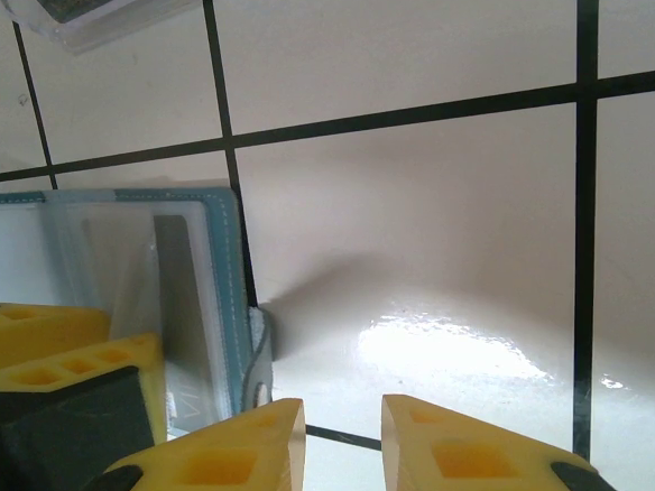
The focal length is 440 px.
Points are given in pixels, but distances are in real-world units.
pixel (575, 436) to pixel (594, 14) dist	9.9 cm
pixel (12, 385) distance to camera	10.9 cm
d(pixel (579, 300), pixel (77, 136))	18.4 cm
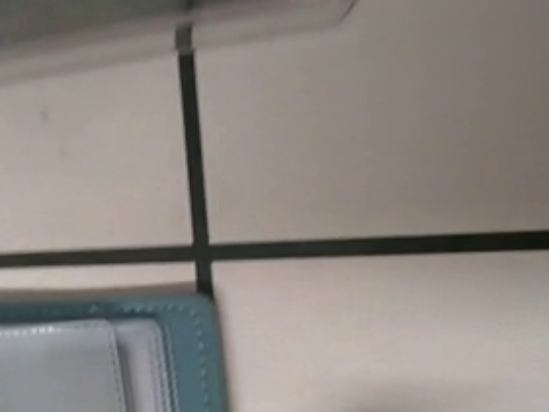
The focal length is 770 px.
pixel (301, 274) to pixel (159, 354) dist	3.6 cm
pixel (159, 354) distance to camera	16.7 cm
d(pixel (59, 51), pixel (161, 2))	2.9 cm
